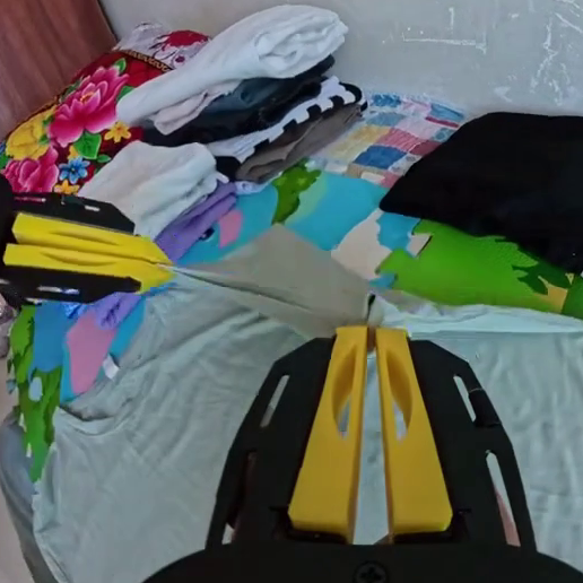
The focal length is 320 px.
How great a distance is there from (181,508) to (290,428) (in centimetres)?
36.8

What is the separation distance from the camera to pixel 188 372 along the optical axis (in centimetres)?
45.1

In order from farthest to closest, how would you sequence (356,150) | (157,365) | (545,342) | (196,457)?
(356,150) > (157,365) > (196,457) > (545,342)

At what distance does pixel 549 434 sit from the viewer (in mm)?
229

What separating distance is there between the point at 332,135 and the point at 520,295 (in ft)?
1.99

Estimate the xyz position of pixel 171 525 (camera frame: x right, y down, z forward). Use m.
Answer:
(-0.167, 0.276, 0.319)

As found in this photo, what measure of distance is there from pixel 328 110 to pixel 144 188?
0.47 metres

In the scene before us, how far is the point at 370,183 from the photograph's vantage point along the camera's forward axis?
0.59m

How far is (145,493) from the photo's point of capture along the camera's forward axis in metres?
0.36

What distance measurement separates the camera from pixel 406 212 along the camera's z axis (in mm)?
491

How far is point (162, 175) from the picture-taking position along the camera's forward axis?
55.8 centimetres

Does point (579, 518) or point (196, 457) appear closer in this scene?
point (579, 518)

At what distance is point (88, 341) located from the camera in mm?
597

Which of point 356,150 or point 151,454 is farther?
point 356,150

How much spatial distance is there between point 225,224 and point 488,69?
0.69 metres

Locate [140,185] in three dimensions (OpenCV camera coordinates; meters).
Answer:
(-0.280, -0.193, 0.550)

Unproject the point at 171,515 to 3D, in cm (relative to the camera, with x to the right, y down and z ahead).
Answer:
(-16.7, 26.6, 32.8)

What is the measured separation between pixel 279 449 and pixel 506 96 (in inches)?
33.60

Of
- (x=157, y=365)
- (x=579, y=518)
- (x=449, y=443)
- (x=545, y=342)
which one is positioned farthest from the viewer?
(x=157, y=365)

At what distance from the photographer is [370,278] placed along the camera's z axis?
0.44 meters

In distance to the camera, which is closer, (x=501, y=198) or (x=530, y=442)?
(x=530, y=442)

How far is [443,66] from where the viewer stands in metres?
0.62

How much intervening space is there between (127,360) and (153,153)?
0.46 metres
